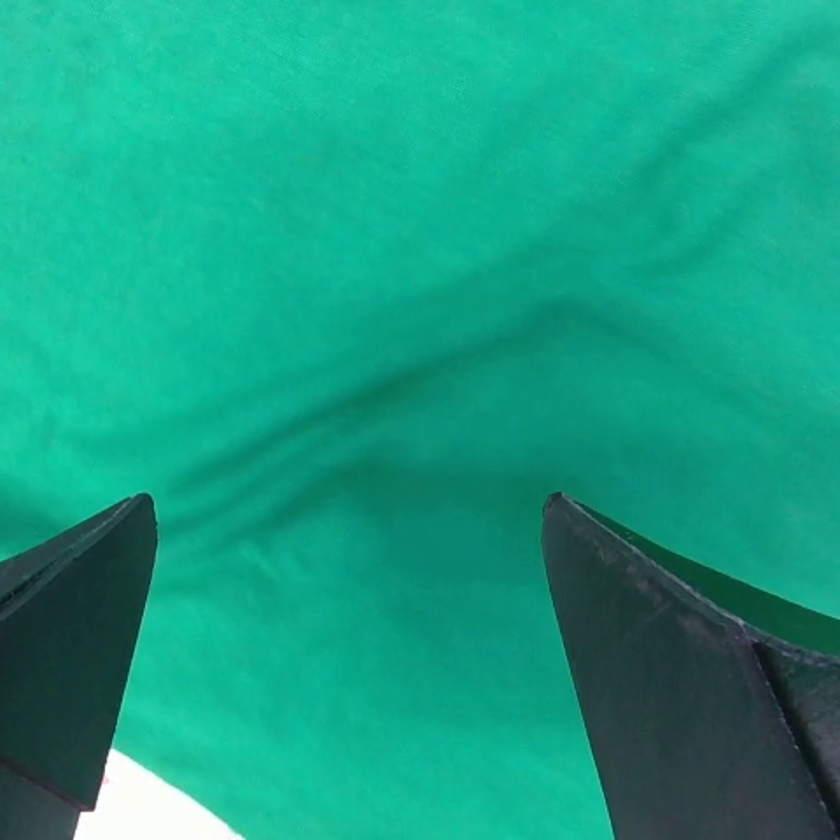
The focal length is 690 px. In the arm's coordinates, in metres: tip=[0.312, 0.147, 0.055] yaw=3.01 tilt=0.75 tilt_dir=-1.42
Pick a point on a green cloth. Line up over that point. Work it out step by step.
Green cloth: pixel (345, 279)
Spot straight below the gripper: (389, 471)
Offset right in the image ≈ -0.011 m
Offset up in the image ≈ 0.052 m
Image right, in the arm's axes = (cos(yaw), sin(yaw)) = (cos(3.01), sin(3.01)) = (-0.991, 0.131)
Image up, in the arm's axes = (-sin(yaw), cos(yaw)) = (-0.131, -0.991)
Move = offset right × image right + offset up × image up = -0.011 × (-0.991, 0.131) + 0.052 × (-0.131, -0.991) = (0.004, -0.053) m
Target = tip + move = (0.312, 0.147) + (0.004, -0.053) = (0.316, 0.094) m
Length of the move = √(0.004² + (-0.053)²) = 0.053 m
Lined up before the move (within 0.02 m)? 0.053 ≥ 0.02, so no
